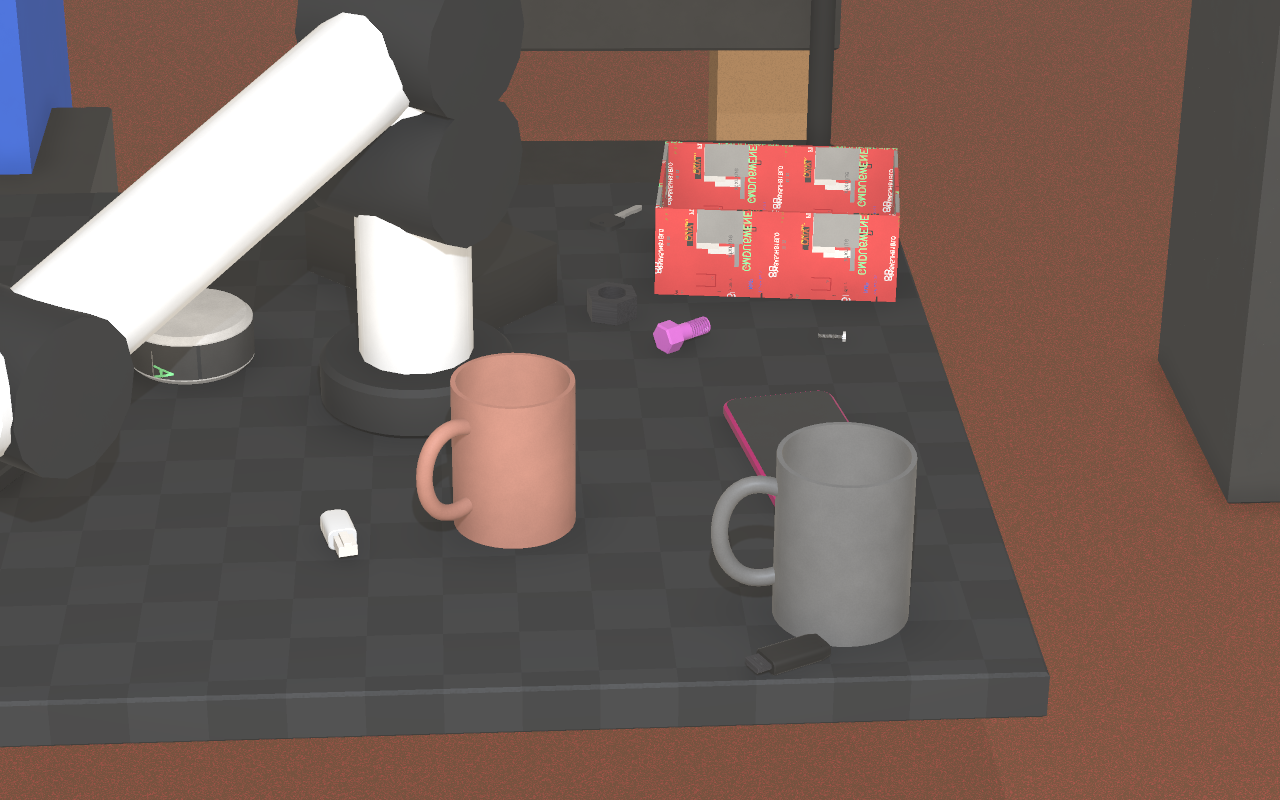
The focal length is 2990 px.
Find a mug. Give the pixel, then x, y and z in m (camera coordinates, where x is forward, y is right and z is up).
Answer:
[834, 532], at (1.670, 0.109, -0.074)

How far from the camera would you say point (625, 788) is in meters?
3.09

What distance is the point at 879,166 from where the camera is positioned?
2.20m

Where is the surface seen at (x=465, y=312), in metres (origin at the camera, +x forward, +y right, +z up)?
(1.933, -0.113, 0.056)

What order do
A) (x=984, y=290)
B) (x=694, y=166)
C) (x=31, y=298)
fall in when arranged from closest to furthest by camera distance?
(x=31, y=298) → (x=694, y=166) → (x=984, y=290)

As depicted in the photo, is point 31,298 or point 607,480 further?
point 607,480

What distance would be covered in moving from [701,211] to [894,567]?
470 millimetres

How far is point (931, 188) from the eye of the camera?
4.50 meters

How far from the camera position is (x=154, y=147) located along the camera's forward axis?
4620 millimetres

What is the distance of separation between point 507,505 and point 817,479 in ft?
0.62

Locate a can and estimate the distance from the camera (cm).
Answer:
(200,341), 197.6 cm

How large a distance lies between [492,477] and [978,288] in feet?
8.12

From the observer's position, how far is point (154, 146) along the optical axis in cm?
462.4

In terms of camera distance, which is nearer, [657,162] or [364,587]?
[364,587]

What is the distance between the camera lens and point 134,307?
1.74 metres

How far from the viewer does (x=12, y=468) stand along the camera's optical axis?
1863 millimetres

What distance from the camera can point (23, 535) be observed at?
5.940 feet

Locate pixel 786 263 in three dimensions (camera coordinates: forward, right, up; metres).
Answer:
(2.105, 0.103, 0.096)

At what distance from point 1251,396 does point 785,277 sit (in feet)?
5.20
